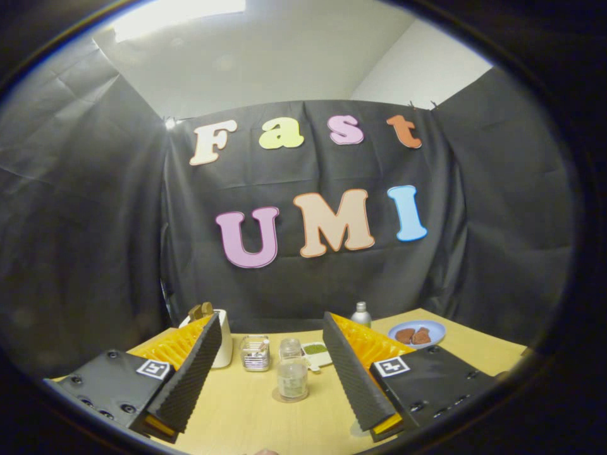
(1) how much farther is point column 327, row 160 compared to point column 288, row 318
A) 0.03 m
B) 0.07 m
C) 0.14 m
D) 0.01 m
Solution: C)
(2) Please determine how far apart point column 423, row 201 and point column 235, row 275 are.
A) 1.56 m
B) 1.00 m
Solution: B)
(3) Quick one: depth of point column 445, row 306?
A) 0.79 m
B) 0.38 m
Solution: A)
